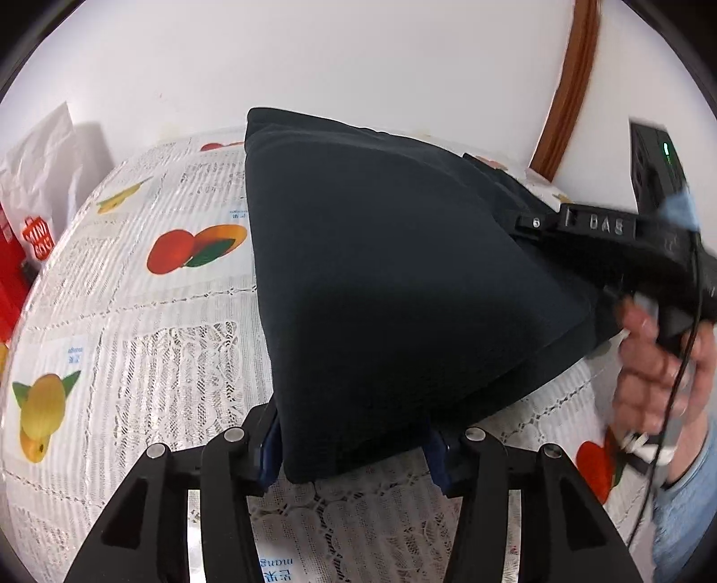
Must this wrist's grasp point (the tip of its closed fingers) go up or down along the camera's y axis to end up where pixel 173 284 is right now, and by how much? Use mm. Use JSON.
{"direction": "up", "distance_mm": 51}

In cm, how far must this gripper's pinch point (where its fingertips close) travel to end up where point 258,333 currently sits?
5.8

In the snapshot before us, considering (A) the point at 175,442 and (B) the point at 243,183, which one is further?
(B) the point at 243,183

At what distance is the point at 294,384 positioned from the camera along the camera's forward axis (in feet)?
0.289

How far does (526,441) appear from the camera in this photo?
0.118m

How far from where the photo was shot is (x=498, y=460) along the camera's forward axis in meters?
0.063

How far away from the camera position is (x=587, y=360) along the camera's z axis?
6.30 inches

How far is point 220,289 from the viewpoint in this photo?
158mm

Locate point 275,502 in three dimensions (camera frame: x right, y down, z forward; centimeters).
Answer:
(-3.2, 7.9, 9.0)

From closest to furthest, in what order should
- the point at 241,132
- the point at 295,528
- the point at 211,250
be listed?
1. the point at 295,528
2. the point at 211,250
3. the point at 241,132

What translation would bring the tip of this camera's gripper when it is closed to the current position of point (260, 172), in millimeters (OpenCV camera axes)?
(-59, -122, 21)

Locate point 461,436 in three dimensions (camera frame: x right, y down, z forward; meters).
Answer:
(0.034, 0.041, 0.077)

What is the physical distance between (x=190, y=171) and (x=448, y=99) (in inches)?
19.77

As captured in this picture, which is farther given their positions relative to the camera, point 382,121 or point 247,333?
point 382,121

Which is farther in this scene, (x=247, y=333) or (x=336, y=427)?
(x=247, y=333)

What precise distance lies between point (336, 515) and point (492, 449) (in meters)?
0.068

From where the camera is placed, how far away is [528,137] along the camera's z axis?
1.673ft

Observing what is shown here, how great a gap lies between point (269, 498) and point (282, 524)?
0.043 feet

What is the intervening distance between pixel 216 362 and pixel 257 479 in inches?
3.17

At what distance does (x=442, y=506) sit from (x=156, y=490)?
0.111 meters

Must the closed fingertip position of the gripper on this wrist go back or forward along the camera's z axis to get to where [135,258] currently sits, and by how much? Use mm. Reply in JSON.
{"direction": "forward", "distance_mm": 35}

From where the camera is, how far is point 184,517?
5.2cm

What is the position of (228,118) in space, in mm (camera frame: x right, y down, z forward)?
(-221, -337, 359)

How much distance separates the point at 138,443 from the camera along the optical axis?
91mm

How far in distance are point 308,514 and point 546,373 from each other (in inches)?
5.93

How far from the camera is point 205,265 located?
170mm

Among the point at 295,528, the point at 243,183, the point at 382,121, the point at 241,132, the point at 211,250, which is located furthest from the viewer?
the point at 382,121
